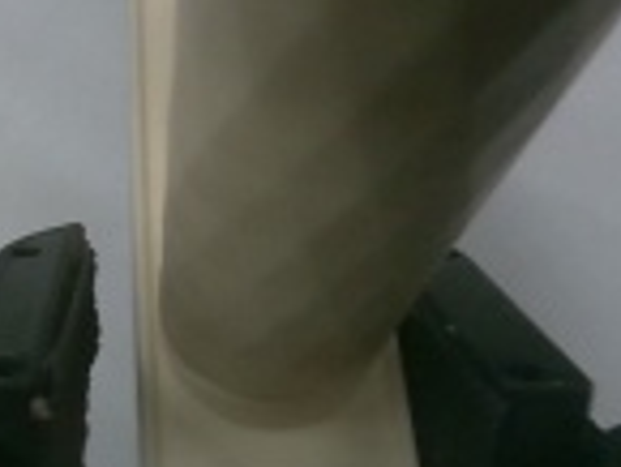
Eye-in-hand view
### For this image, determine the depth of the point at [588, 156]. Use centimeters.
approx. 21.8 centimeters

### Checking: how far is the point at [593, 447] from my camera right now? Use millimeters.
approx. 76 millimeters

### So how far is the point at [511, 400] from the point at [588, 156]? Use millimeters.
approx. 151 millimeters

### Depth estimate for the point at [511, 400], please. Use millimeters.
approx. 76 millimeters

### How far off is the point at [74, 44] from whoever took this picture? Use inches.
approx. 8.6 inches

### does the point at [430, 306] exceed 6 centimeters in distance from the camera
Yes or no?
yes

